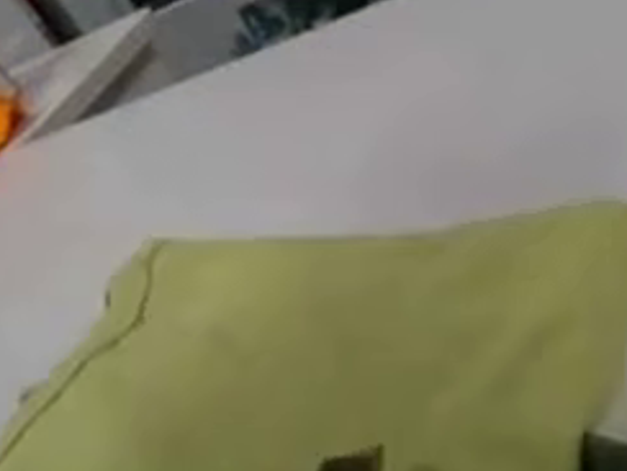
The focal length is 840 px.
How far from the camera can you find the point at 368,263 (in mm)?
324

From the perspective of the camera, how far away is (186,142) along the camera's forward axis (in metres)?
0.574

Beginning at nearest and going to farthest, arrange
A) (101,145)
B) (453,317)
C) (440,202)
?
(453,317)
(440,202)
(101,145)

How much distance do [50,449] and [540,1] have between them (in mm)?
328

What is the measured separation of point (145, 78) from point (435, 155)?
2.282 feet

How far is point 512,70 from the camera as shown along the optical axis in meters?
0.412

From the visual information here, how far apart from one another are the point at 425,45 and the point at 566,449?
32.7 cm

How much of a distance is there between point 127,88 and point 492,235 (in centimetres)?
76.6

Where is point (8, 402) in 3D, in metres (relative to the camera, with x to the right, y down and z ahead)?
(-0.140, 0.079, 0.422)

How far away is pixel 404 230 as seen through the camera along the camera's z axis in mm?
353

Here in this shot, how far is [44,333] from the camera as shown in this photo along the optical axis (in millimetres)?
460

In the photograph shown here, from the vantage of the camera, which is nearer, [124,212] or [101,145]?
[124,212]

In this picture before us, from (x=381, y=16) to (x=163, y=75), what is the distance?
529 millimetres

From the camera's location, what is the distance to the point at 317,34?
60.6 centimetres

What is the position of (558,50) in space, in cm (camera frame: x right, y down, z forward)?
(12.0, -9.1, 40.2)

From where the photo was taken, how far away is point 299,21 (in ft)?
4.447

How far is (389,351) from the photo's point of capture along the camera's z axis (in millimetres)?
282

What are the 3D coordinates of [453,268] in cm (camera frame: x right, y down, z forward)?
(5.0, 1.2, 29.5)

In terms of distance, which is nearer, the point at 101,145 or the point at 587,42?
the point at 587,42

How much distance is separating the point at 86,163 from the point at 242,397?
1.268 ft

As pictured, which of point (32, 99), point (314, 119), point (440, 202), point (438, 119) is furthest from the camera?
point (32, 99)

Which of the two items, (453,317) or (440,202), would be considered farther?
(440,202)

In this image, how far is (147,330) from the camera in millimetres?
383
